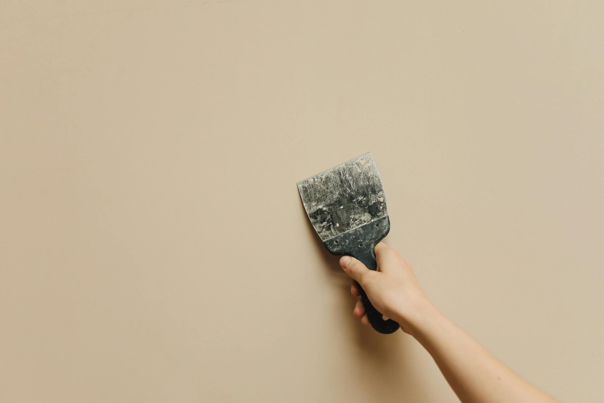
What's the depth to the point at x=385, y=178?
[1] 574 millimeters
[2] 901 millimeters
1
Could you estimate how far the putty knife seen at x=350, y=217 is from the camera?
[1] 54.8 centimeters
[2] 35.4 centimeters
1
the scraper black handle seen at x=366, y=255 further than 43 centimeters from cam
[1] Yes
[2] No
1
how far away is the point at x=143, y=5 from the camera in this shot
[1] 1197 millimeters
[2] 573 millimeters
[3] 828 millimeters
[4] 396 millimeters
2
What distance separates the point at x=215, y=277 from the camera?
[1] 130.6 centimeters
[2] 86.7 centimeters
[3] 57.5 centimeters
3
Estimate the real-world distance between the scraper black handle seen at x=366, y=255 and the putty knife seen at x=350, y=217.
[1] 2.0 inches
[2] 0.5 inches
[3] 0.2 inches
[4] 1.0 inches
1
